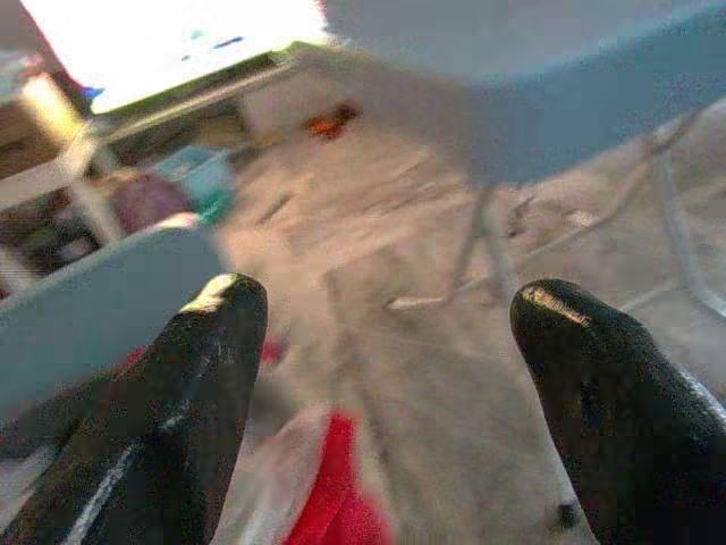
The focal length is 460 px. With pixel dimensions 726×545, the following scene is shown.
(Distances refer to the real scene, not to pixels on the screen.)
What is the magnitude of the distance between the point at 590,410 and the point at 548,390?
0.051ft

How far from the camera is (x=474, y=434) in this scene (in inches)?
32.52

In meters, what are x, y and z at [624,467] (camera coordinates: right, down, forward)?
(0.036, 0.028, 0.065)

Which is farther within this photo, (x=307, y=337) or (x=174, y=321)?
(x=307, y=337)

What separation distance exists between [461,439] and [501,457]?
74 mm

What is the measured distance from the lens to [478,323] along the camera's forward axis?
98.4 centimetres

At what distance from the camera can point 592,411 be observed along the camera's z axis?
2.85 inches

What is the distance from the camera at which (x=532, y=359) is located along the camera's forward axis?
0.095 metres

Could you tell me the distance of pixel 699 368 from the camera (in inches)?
31.83

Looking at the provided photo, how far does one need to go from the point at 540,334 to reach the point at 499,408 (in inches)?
32.29

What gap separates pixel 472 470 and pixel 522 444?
3.90 inches

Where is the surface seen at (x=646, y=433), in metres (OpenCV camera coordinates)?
(0.037, 0.022, 0.061)

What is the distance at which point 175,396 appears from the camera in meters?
0.060

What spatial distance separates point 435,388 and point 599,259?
0.489m

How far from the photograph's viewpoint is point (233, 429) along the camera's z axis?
0.076 m

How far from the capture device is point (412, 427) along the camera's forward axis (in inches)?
33.64

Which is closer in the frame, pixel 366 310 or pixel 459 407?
pixel 459 407

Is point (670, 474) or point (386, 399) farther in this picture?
point (386, 399)

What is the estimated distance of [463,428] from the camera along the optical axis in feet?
2.740

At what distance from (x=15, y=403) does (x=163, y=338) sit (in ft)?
1.326

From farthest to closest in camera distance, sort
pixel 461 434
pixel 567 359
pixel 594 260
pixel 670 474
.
pixel 594 260 → pixel 461 434 → pixel 567 359 → pixel 670 474

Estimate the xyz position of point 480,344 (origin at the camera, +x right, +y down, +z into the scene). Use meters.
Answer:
(0.229, 0.153, 0.942)

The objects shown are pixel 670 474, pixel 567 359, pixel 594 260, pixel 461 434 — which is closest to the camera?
pixel 670 474
